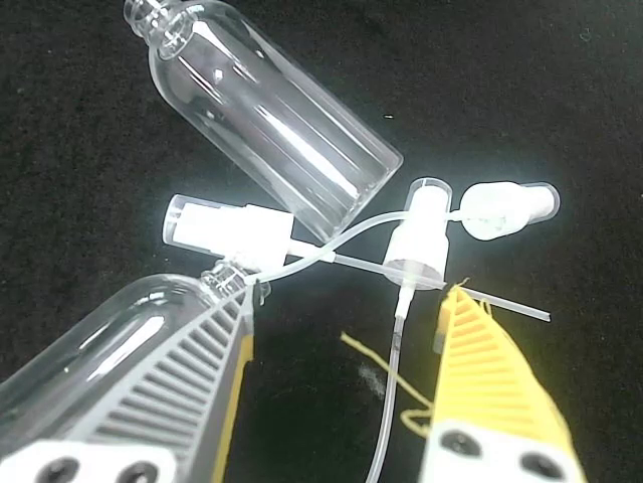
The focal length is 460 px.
Is the surface at [369, 35] more distant from the camera than 13 in?
No.
Could you figure out which of the surface at [639, 163] and the surface at [118, 236] is farther away?
The surface at [639, 163].
Need to know how much deeper the surface at [506, 220] is than the surface at [19, 215].
1.2 in.
Which of the surface at [210, 98] and the surface at [322, 45] is the camera farther from?
The surface at [322, 45].
